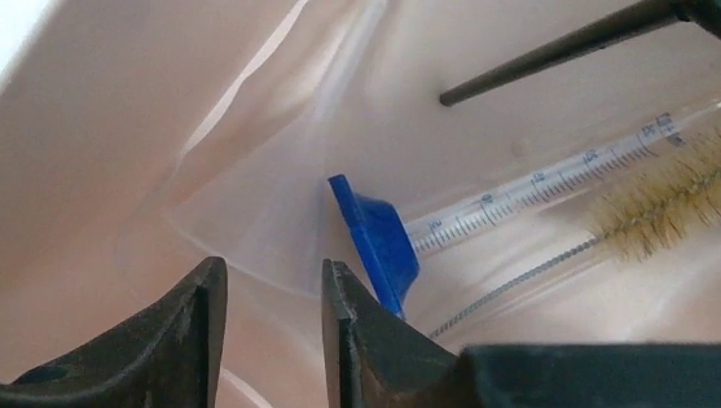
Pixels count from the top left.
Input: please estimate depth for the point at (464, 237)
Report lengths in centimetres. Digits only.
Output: 22.0
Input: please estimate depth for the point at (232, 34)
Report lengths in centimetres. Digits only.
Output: 14.9
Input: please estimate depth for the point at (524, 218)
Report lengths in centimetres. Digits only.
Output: 21.8
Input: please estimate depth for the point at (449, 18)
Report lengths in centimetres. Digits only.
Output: 20.7
